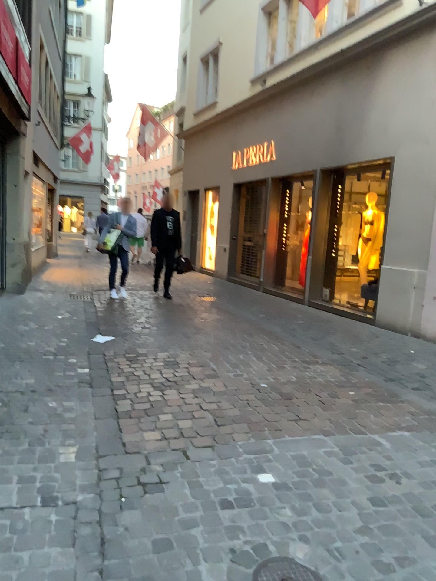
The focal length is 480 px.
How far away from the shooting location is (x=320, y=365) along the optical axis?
4.64 m

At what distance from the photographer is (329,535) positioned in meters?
2.01

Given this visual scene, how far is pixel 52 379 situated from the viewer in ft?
12.7

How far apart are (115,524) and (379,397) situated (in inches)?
97.5

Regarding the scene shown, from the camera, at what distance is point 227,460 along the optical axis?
262cm

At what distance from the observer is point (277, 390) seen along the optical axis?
383cm

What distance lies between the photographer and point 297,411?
3.41 metres

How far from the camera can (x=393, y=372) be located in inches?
179

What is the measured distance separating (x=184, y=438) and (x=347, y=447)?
97cm

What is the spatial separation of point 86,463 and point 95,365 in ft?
6.07

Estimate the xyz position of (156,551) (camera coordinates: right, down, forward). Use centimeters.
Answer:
(-23, 104, 188)

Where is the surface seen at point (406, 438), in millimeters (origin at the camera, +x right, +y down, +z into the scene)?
(1203, 978, 3076)

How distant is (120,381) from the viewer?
3.91 metres

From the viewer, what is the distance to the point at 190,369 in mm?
4285

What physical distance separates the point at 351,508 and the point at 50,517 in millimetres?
1338

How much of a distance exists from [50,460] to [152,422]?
74 centimetres

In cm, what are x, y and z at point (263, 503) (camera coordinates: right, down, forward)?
(21, 101, 223)
